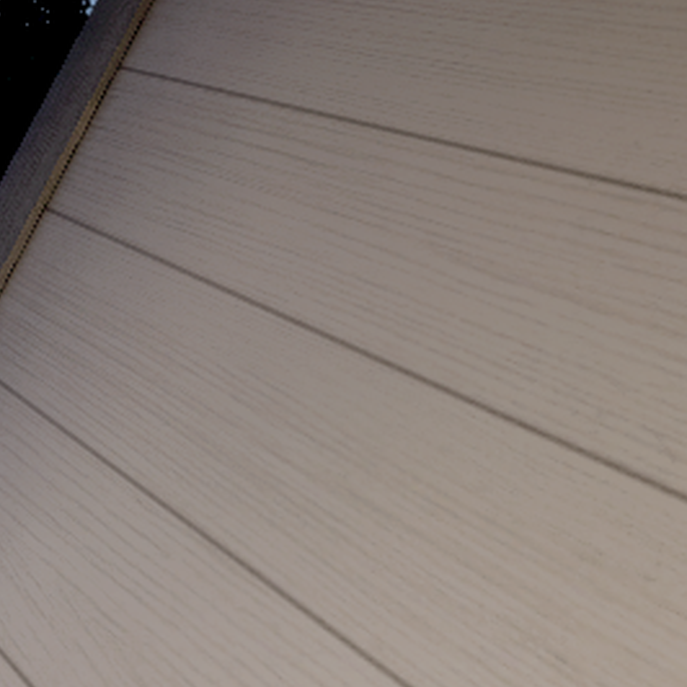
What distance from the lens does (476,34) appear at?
82 cm

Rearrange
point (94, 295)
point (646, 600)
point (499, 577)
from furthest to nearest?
point (94, 295) > point (499, 577) > point (646, 600)

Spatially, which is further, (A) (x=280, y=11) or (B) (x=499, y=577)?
(A) (x=280, y=11)

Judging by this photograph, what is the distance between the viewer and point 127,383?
92 centimetres

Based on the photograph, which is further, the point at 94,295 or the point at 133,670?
the point at 94,295

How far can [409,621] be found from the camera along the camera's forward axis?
720mm

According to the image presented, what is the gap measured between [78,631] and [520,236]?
581 millimetres

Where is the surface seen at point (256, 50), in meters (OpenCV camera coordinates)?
(-0.11, -0.36, 0.96)

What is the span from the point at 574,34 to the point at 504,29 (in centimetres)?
7

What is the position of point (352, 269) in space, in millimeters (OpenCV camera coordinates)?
(6, -78, 820)

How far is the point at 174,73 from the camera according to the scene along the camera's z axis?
1.01m

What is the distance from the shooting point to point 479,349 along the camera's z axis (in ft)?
2.44

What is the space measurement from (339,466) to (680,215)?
0.36 metres

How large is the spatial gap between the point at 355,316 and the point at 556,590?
28cm

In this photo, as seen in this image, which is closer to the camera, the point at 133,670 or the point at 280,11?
the point at 133,670

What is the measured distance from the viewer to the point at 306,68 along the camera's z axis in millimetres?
912

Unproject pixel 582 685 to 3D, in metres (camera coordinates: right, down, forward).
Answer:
(0.16, 0.23, 0.66)

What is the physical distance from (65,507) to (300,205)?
41cm

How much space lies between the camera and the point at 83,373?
0.96 meters

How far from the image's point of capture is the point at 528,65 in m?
0.78

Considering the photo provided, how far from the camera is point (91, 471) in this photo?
91 cm

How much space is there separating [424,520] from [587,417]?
0.16 m

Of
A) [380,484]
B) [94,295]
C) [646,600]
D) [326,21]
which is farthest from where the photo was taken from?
[94,295]
